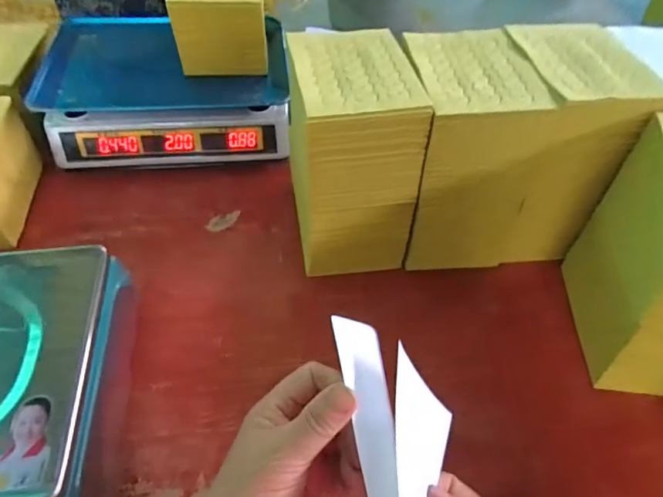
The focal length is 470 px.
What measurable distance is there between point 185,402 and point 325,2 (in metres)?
2.441

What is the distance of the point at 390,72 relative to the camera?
467 millimetres

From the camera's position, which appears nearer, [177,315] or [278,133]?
[177,315]

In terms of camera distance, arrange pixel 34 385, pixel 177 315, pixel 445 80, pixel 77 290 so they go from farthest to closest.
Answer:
1. pixel 177 315
2. pixel 445 80
3. pixel 77 290
4. pixel 34 385

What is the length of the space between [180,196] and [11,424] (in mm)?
363

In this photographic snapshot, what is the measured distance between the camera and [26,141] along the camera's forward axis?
2.029 ft

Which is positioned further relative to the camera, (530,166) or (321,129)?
(530,166)

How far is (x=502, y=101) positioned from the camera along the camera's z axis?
44.1 cm

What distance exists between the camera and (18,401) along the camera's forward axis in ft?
1.186

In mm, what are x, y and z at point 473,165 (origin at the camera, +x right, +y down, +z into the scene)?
(146, -85, 480)

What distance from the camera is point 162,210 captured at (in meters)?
0.631

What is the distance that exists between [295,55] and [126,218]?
1.023 feet

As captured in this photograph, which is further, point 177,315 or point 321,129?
point 177,315

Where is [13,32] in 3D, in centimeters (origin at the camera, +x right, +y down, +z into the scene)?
(-47.4, -32.3, 69.7)

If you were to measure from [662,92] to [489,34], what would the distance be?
18.5 cm

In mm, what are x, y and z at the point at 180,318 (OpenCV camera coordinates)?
(-166, 77, 515)

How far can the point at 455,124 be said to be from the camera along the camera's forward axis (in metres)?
0.439

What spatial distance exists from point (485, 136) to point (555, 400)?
0.278 metres

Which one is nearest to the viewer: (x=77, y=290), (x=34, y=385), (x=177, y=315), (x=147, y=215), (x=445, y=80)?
(x=34, y=385)

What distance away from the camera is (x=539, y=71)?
47.1cm

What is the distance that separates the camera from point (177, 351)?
488mm

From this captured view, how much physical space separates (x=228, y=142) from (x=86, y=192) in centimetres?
20.4

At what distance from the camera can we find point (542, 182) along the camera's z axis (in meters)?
0.492
